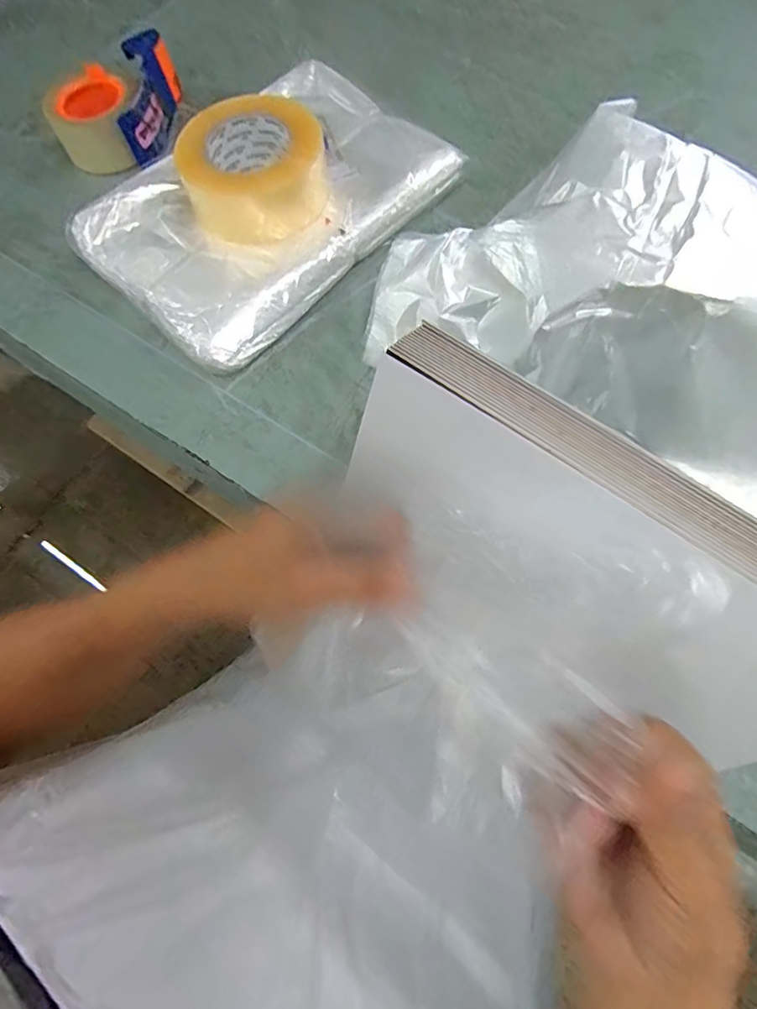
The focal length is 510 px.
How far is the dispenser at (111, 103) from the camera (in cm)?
56.7
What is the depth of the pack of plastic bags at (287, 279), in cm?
51.2
